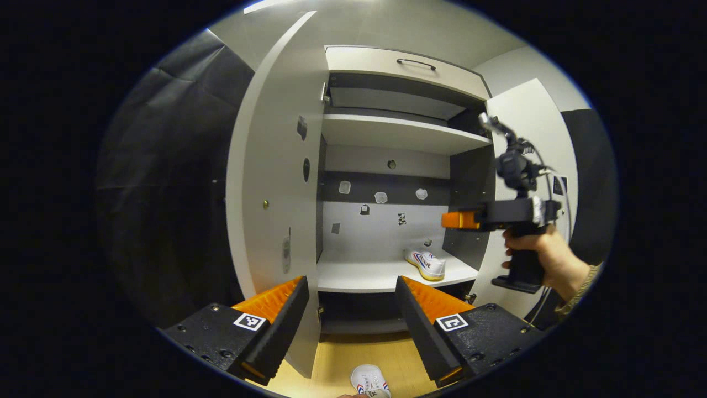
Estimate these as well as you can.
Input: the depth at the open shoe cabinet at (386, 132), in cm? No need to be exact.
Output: 43
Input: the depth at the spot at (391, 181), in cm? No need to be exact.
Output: 62
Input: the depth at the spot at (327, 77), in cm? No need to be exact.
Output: 32
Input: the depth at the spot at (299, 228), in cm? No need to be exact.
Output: 23
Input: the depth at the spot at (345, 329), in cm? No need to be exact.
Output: 41
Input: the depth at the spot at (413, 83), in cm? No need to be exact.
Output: 35
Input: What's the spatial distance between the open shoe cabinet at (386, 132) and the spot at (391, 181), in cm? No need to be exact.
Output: 23
